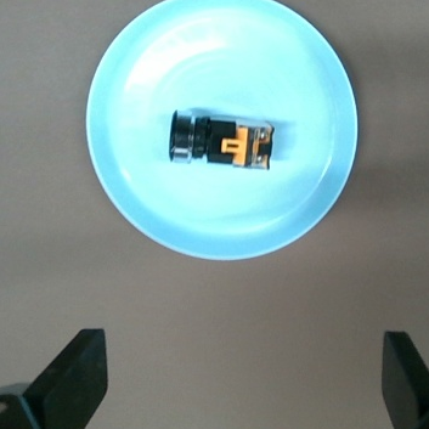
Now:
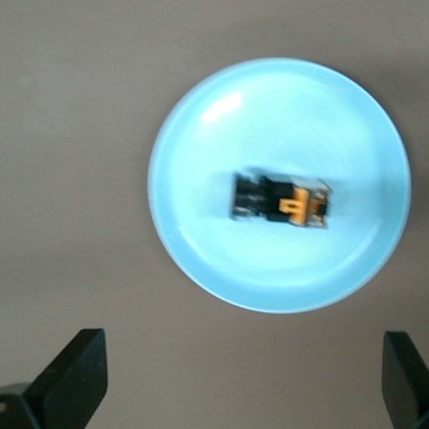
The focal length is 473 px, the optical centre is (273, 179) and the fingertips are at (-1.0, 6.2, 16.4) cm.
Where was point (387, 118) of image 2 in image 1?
[333, 52]
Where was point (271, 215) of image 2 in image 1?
[212, 156]
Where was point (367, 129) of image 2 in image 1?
[314, 66]
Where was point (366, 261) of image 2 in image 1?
[314, 203]
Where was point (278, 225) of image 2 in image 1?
[219, 167]
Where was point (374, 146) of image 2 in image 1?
[323, 84]
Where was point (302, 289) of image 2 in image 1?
[249, 234]
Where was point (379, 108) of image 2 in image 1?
[325, 42]
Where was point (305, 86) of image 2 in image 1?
[248, 20]
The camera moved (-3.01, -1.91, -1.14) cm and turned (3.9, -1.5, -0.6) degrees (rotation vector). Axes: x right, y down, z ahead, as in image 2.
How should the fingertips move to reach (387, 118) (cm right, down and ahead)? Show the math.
Same point in image 1: (333, 52)
Lens distortion: small
With the camera's turn undone = (333, 52) rotated by (-3.9, 1.5, 0.6) degrees = (346, 86)
Parallax in x = 346 - 387 = -41 px
Pixels from centre = 346 - 273 = 73 px
Depth = (focal length * move right - pixels from centre * move ahead) / parallax = (473 * (-3.01) - 73 * (-1.14)) / (-41) = (-1423.73 - (-83.22)) / (-41) = -1340.51 / (-41) = 32.7 cm
Right of the camera = (x - centre x) * depth / focal length = (387 - 273) * 32.7 / 473 = 7.9 cm
Down from the camera = (y - centre y) * depth / focal length = (118 - 179) * 32.7 / 473 = -4.2 cm
Offset = (right, down, depth) - fingertips = (7.9, -4.2, 32.7) - (-1.0, 6.2, 16.4) = (8.9, -10.4, 16.3) cm
Would closing now pinch that exact spot? no
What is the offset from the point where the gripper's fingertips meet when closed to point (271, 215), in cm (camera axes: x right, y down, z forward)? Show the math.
Same point in image 1: (212, 156)
Lens distortion: small
With the camera's turn undone = (212, 156) rotated by (-3.9, 1.5, 0.6) degrees = (225, 188)
Parallax in x = 225 - 271 = -46 px
Pixels from centre = 225 - 273 = -48 px
Depth = (focal length * move right - pixels from centre * move ahead) / parallax = (473 * (-3.01) - (-48) * (-1.14)) / (-46) = (-1423.73 - 54.72) / (-46) = -1478.45 / (-46) = 32.1 cm
Right of the camera = (x - centre x) * depth / focal length = (271 - 273) * 32.1 / 473 = -0.1 cm
Down from the camera = (y - centre y) * depth / focal length = (215 - 179) * 32.1 / 473 = 2.4 cm
Offset = (right, down, depth) - fingertips = (-0.1, 2.4, 32.1) - (-1.0, 6.2, 16.4) = (0.9, -3.8, 15.7) cm
Would closing now pinch that exact spot? no
